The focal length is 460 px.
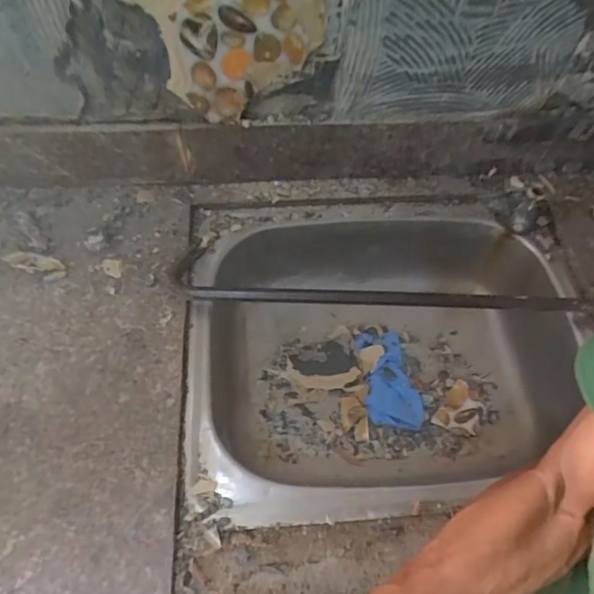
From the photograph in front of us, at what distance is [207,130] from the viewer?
2.106 ft

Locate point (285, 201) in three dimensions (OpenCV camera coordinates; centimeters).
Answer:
(-1.8, -15.0, 72.8)

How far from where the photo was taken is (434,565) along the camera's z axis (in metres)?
0.344

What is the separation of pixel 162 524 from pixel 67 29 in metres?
0.549

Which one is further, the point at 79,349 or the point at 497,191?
the point at 497,191

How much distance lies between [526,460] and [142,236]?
66.2 cm

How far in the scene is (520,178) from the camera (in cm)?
76.3

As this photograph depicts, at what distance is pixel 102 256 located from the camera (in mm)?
650

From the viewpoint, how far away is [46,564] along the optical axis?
1.519ft

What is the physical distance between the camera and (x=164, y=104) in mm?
616

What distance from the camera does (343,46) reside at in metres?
0.565

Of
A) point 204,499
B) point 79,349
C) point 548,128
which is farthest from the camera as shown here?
point 548,128

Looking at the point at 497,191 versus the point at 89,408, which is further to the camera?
the point at 497,191

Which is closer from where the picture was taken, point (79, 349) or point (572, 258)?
point (79, 349)

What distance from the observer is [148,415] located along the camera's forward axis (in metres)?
0.543

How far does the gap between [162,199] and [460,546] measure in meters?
0.597

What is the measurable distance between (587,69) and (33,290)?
797 mm

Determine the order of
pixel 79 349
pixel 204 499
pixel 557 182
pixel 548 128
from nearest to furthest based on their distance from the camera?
pixel 204 499
pixel 79 349
pixel 548 128
pixel 557 182

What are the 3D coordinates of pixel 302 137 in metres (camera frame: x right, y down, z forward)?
(0.008, -0.231, 0.673)

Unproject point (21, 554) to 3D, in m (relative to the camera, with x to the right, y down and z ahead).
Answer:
(-0.278, 0.259, 0.467)

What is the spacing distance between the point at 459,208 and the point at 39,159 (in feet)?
2.121

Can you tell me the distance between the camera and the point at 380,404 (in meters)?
0.752

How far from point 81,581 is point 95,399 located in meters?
0.185
